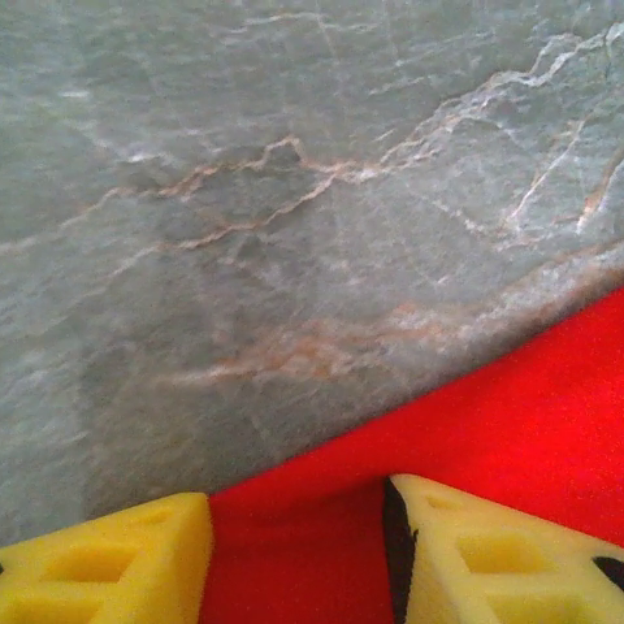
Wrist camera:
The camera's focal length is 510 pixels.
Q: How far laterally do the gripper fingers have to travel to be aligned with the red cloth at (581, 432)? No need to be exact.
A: Right by 6 centimeters
